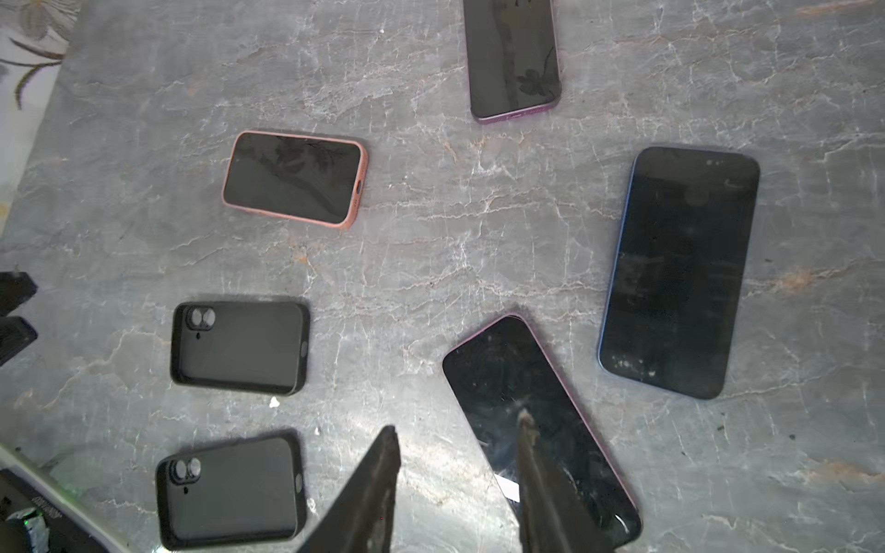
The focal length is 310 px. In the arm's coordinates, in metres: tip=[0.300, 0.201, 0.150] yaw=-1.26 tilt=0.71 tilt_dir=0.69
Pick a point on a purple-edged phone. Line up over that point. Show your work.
Purple-edged phone: pixel (508, 27)
Where the gripper would land: (507, 377)
Error right in the image ≈ 0.010 m
Error up in the image ≈ 0.255 m
Image right, in the arm's axes = (cos(yaw), sin(yaw)) = (cos(-1.26), sin(-1.26)) = (0.306, -0.952)
Image up, in the arm's axes = (-sin(yaw), cos(yaw)) = (0.952, 0.306)
Move = error right × image right + error up × image up = 0.010 × (0.306, -0.952) + 0.255 × (0.952, 0.306) = (0.246, 0.069) m
Target = tip + move = (0.300, 0.201) + (0.246, 0.069) = (0.546, 0.270) m
Length of the move = √(0.246² + 0.069²) = 0.255 m
Lined up before moving (within 0.02 m)? 0.255 ≥ 0.02, so no
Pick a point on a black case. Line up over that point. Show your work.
Black case: pixel (250, 354)
Where the gripper would land: (507, 377)
Error right in the image ≈ -0.234 m
Error up in the image ≈ 0.010 m
Image right, in the arm's axes = (cos(yaw), sin(yaw)) = (cos(-1.26), sin(-1.26)) = (0.306, -0.952)
Image up, in the arm's axes = (-sin(yaw), cos(yaw)) = (0.952, 0.306)
Move = error right × image right + error up × image up = -0.234 × (0.306, -0.952) + 0.010 × (0.952, 0.306) = (-0.062, 0.226) m
Target = tip + move = (0.300, 0.201) + (-0.062, 0.226) = (0.238, 0.427) m
Length of the move = √((-0.062)² + 0.226²) = 0.234 m
Lined up before moving (within 0.02 m)? 0.234 ≥ 0.02, so no
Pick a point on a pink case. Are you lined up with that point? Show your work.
Pink case: pixel (345, 223)
Where the gripper would land: (507, 377)
Error right in the image ≈ -0.134 m
Error up in the image ≈ 0.116 m
Image right, in the arm's axes = (cos(yaw), sin(yaw)) = (cos(-1.26), sin(-1.26)) = (0.306, -0.952)
Image up, in the arm's axes = (-sin(yaw), cos(yaw)) = (0.952, 0.306)
Move = error right × image right + error up × image up = -0.134 × (0.306, -0.952) + 0.116 × (0.952, 0.306) = (0.069, 0.163) m
Target = tip + move = (0.300, 0.201) + (0.069, 0.163) = (0.369, 0.364) m
Length of the move = √(0.069² + 0.163²) = 0.177 m
Lined up (within 0.02 m)? 0.177 ≥ 0.02, so no
